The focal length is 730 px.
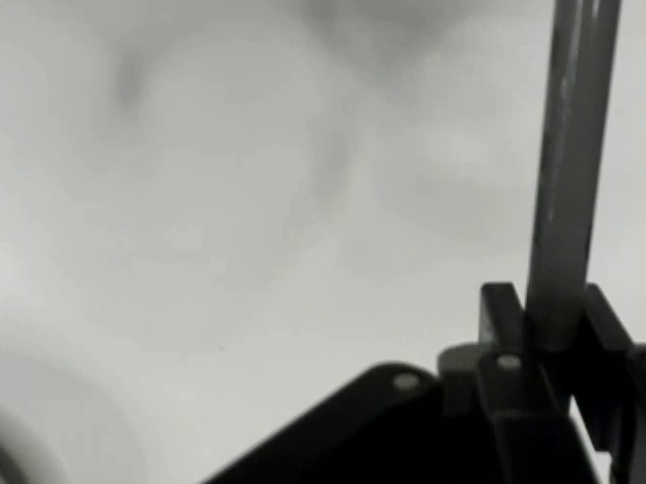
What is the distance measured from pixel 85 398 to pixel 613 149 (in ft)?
0.970

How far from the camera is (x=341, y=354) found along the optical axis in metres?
0.378

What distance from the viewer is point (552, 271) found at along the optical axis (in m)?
0.140

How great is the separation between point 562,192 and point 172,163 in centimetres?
23.3

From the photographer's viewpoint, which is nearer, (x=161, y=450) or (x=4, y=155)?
(x=4, y=155)

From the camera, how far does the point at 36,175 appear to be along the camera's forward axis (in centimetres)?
34.4

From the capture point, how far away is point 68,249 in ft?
1.181

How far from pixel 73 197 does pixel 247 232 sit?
0.079 metres

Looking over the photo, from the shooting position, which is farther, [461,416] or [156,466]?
[156,466]

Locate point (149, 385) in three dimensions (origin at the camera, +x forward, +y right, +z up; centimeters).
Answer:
(39.4, -9.0, -7.5)

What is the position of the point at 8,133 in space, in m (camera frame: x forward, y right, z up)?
(0.336, -0.135, 0.047)

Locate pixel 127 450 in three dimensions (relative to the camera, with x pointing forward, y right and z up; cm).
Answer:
(41.4, -10.6, -11.5)

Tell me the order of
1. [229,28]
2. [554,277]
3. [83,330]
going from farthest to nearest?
1. [83,330]
2. [229,28]
3. [554,277]

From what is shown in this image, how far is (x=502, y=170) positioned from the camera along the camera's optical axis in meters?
0.328

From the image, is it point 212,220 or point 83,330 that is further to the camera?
point 83,330

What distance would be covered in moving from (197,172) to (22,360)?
0.143m

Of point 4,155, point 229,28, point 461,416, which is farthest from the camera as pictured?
point 4,155

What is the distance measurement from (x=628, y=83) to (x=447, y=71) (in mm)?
80

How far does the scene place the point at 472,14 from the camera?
0.980 feet

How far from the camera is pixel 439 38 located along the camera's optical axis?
304mm

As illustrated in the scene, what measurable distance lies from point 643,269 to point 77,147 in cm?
27.1

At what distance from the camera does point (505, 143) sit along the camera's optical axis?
0.322 metres

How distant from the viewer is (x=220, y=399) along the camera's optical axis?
39.5 cm
